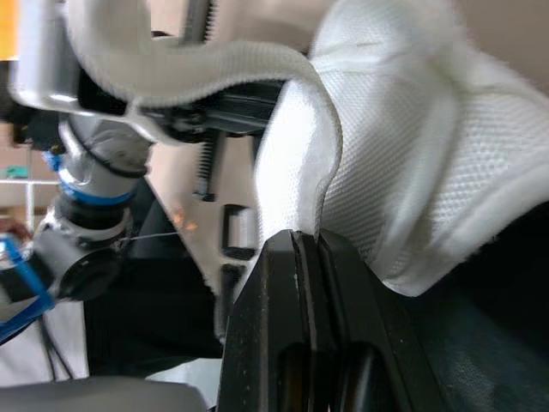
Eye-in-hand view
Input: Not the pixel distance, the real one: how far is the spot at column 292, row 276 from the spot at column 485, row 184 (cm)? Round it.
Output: My estimate is 4 centimeters.
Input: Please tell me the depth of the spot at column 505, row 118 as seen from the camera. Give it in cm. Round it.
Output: About 6 centimeters.
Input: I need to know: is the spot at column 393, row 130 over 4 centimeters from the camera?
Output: yes
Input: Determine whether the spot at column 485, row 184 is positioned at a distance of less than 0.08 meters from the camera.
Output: yes
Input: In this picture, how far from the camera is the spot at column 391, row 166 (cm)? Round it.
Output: The depth is 8 centimeters.
